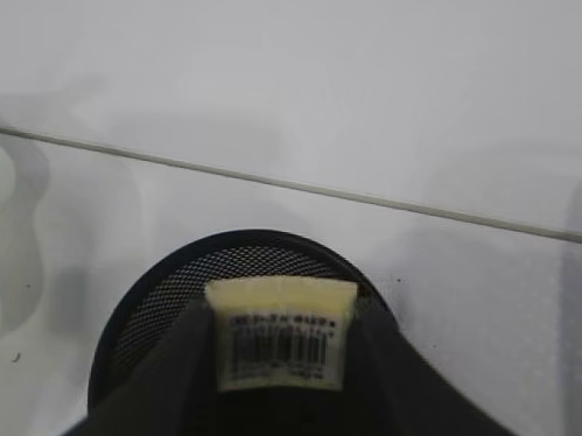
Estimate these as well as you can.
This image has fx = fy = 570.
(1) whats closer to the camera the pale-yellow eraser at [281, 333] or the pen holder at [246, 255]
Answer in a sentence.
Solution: The pale-yellow eraser is closer.
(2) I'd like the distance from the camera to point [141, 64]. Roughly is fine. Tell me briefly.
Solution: Somewhere near 34 centimeters.
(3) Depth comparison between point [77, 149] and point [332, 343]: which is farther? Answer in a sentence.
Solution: Point [77, 149] is the more distant one.
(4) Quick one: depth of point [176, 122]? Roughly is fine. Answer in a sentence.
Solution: Point [176, 122] sits about 32 centimeters away.
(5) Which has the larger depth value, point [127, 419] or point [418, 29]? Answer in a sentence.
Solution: It's point [418, 29].
